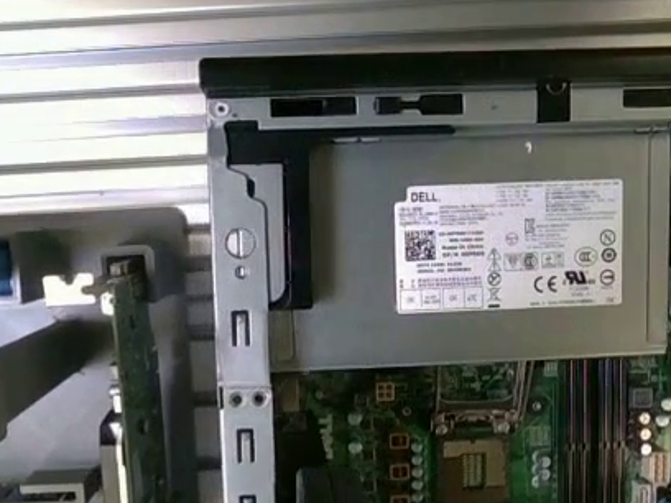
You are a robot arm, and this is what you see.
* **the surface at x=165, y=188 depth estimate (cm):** 36
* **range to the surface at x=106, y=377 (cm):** 36
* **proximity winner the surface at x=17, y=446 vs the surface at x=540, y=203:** surface at x=540, y=203
